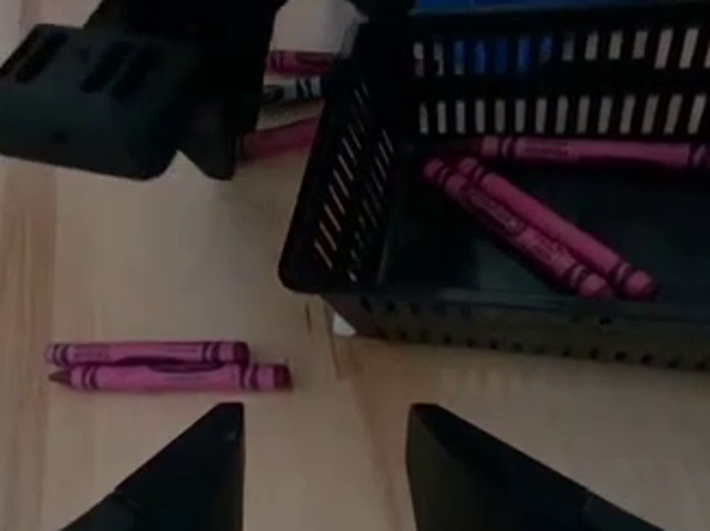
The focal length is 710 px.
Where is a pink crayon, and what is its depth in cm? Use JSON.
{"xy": [231, 377], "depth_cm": 24.1}
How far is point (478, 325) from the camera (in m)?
0.20
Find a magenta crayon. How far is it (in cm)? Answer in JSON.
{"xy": [584, 247], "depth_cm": 22.7}
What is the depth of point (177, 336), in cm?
26.2
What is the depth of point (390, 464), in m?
0.21
